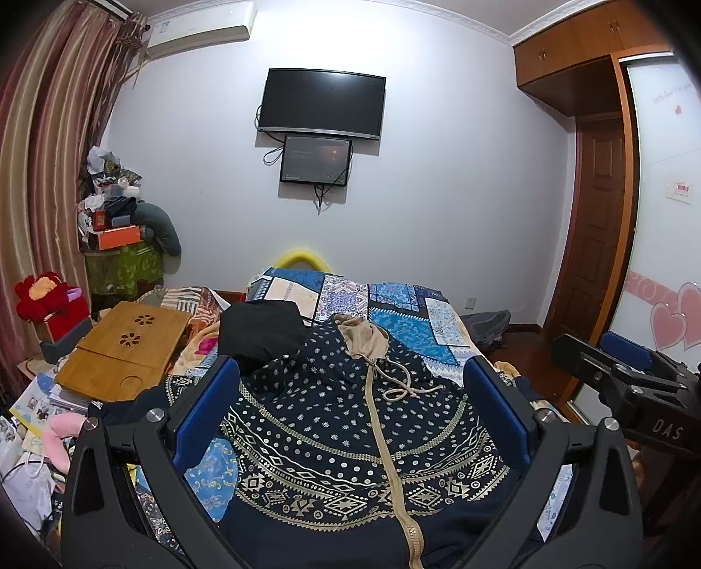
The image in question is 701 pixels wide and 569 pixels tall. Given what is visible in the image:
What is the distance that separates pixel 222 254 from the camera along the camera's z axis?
158.8 cm

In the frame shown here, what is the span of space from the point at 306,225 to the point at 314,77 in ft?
3.039

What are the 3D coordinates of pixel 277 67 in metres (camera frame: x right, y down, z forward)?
(-0.463, -1.332, 1.232)

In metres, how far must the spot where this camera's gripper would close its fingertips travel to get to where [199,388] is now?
0.074

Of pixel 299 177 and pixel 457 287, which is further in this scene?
pixel 457 287

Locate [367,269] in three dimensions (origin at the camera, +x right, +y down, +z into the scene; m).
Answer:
(0.102, -0.083, 1.720)

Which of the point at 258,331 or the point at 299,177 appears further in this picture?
the point at 299,177

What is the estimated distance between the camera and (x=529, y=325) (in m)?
2.010

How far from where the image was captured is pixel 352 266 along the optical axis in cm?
170.6

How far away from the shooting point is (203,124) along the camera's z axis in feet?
4.267

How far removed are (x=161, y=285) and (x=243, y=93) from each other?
4.562ft

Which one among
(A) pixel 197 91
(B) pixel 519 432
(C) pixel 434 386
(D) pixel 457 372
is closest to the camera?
(B) pixel 519 432

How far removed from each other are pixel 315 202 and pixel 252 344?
3.967ft

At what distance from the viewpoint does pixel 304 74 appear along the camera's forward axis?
3.995 ft

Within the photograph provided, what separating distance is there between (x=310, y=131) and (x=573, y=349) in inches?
61.13

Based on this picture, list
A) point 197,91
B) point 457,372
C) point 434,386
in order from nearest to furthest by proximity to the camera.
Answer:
point 434,386 < point 457,372 < point 197,91

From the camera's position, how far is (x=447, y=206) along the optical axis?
162.8 centimetres

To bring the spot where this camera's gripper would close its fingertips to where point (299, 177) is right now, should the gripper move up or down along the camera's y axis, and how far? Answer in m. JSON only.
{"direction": "up", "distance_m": 0.625}

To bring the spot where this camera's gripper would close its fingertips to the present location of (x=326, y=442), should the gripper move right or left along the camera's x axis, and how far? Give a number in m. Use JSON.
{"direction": "left", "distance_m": 0.039}

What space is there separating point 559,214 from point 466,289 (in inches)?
43.68

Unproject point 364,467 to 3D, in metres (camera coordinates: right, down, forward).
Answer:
(0.017, 0.247, 0.299)

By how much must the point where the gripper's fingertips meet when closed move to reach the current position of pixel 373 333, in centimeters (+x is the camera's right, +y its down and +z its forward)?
(5.3, 8.9, 51.1)

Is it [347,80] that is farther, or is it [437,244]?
[437,244]

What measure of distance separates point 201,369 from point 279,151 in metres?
1.336

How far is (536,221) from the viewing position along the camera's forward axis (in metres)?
1.716

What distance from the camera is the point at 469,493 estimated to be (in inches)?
9.18

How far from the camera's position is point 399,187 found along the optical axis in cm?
156.5
